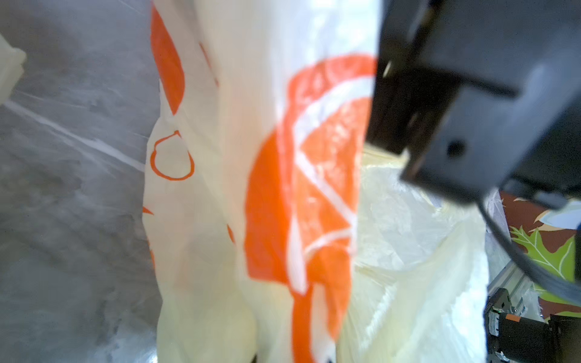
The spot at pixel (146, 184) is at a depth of 0.133 metres.
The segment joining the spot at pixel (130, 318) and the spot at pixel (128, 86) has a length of 0.140 metres.
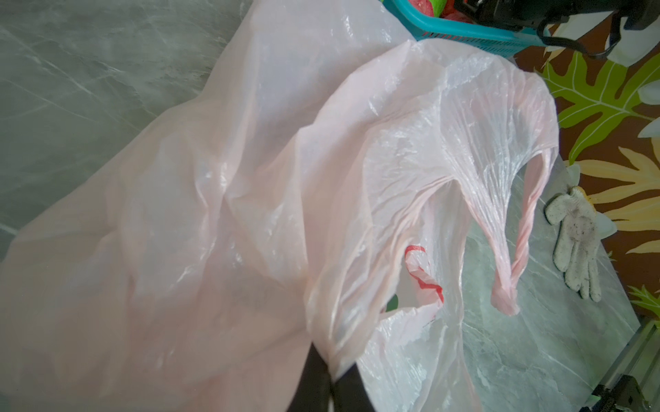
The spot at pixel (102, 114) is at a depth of 0.173 metres.
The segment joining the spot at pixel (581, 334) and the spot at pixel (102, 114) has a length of 0.629 metres.
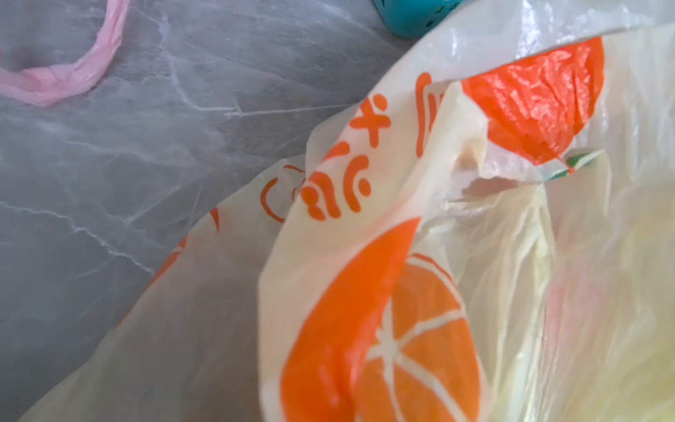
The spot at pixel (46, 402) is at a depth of 0.167 metres.
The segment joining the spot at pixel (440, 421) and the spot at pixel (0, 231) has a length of 0.209 metres.
